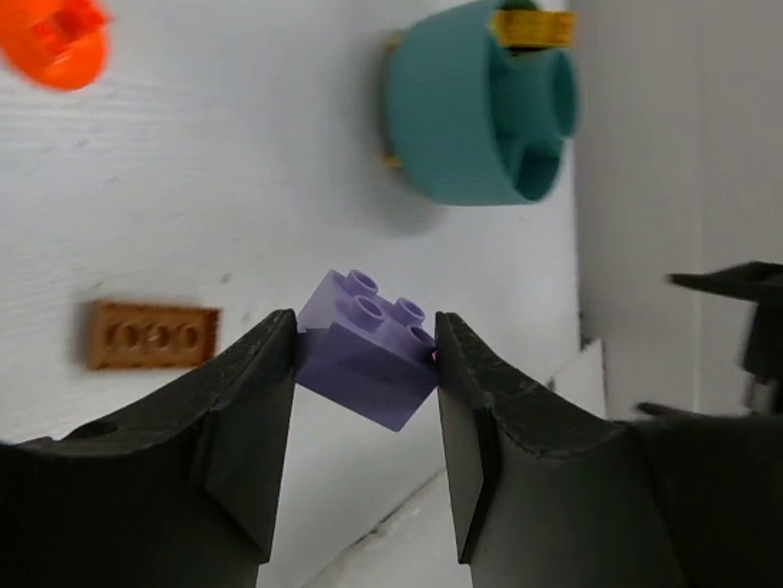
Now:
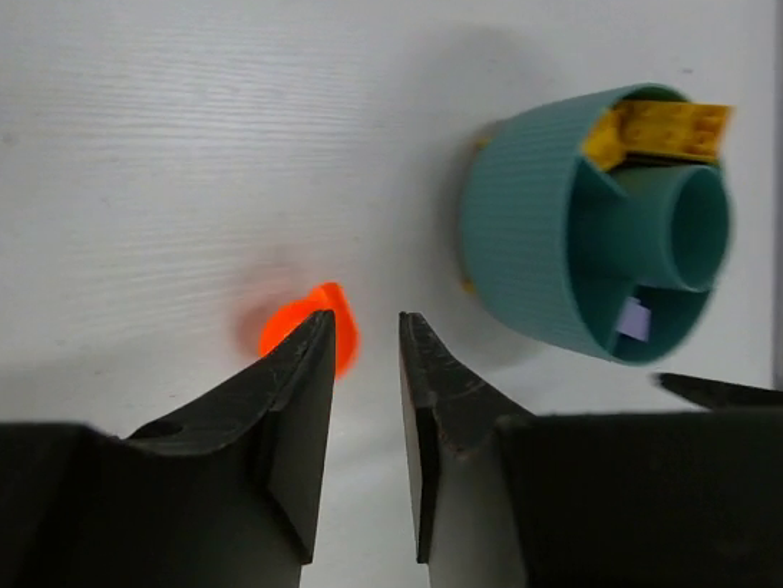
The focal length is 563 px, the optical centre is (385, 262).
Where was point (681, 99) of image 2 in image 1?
[534, 7]
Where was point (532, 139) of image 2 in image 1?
[446, 28]
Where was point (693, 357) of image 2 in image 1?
[534, 255]
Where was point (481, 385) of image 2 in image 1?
on the gripper
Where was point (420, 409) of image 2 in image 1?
on the gripper
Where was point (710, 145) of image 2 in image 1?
[564, 35]
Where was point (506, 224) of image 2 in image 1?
[432, 93]
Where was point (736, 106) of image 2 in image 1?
hidden
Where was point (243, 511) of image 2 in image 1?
on the gripper
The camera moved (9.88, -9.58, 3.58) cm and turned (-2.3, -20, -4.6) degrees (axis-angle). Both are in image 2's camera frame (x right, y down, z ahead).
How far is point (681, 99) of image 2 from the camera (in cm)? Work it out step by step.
In image 1: (534, 7)
Lens distortion: small
Without the rotation = (534, 7) rotated by (2.3, 20, 4.6) degrees = (811, -48)
Disparity in y = -48 - 99 = -147 px
Pixels from centre = -48 - 262 = -310 px
Depth = (focal length * move down - pixels from centre * move ahead) / disparity = (563 * (-9.58) - (-310) * 3.58) / (-147) = (-5393.54 - (-1109.8)) / (-147) = -4283.74 / (-147) = 29.1 cm
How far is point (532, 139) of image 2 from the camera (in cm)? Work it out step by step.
In image 1: (446, 28)
Lens distortion: small
Without the rotation = (446, 28) rotated by (2.3, 20, 4.6) degrees = (688, -13)
Disparity in x = 688 - 532 = 156 px
Pixels from centre = 688 - 385 = 303 px
Depth = (focal length * move right - pixels from centre * move ahead) / disparity = (563 * 9.88 - 303 * 3.58) / 156 = (5562.44 - 1084.74) / 156 = 4477.7 / 156 = 28.7 cm
